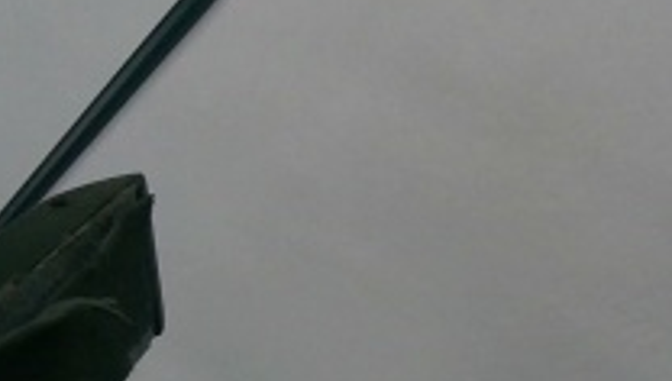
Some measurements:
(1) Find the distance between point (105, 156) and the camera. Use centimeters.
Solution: Close to 21.5 centimetres.
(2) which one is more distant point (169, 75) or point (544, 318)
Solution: I'd go with point (169, 75).
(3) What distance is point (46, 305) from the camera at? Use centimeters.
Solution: It's 7.2 centimetres away.
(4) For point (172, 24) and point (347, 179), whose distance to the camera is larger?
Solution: Point (172, 24) is the more distant one.
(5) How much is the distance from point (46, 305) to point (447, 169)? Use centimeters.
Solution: roughly 13.7 centimetres
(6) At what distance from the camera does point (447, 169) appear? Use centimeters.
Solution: Maybe 19.4 centimetres.
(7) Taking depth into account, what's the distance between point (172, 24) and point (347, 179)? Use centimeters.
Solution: Straight line: 8.3 centimetres.
